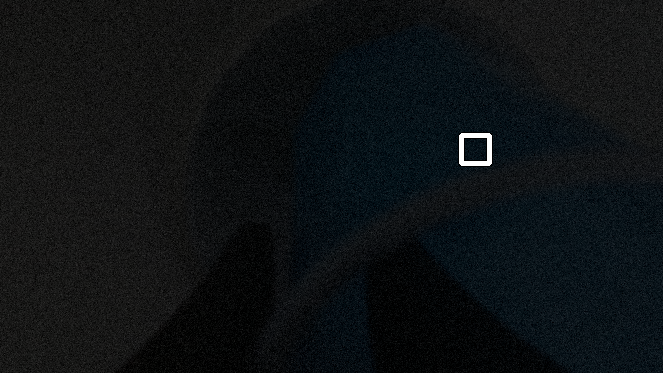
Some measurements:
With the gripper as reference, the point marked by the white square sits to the right.
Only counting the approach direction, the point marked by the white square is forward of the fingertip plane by 1.9 in.
